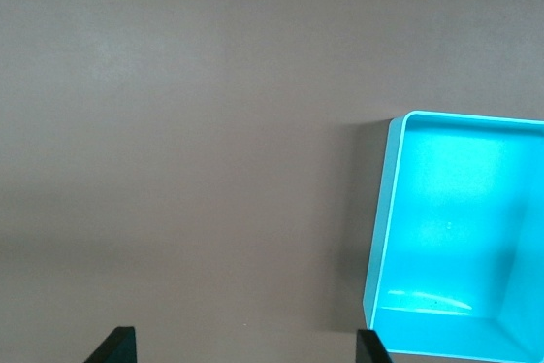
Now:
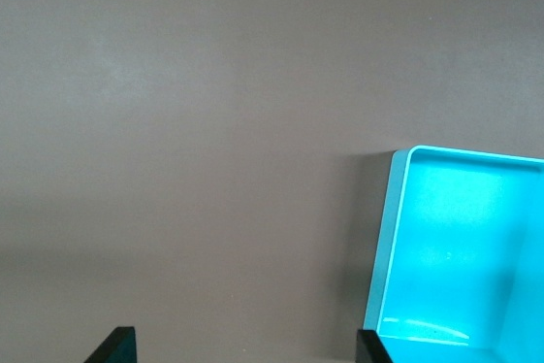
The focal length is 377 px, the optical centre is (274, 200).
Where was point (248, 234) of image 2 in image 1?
[244, 209]
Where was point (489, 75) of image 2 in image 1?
[490, 35]
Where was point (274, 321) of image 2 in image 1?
[274, 296]
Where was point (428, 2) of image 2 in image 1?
out of view
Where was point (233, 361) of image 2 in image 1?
[234, 336]
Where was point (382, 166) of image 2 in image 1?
[379, 135]
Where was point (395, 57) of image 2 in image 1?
[390, 20]
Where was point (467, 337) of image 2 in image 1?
[469, 307]
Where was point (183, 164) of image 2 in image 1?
[175, 140]
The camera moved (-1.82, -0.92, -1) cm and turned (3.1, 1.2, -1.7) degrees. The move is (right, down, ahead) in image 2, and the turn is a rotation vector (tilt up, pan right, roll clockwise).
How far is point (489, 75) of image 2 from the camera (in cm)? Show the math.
In image 1: (490, 35)
Lens distortion: small
Corrected for the turn = (490, 35) rotated by (-3.1, -1.2, 1.7) degrees = (480, 67)
Disparity in x = 480 − 489 = -9 px, too small to triangulate
Estimated depth ≈ 52.8 cm
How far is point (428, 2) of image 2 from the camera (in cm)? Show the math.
In image 1: out of view, so can't triangulate
Estimated depth ≈ 51.2 cm
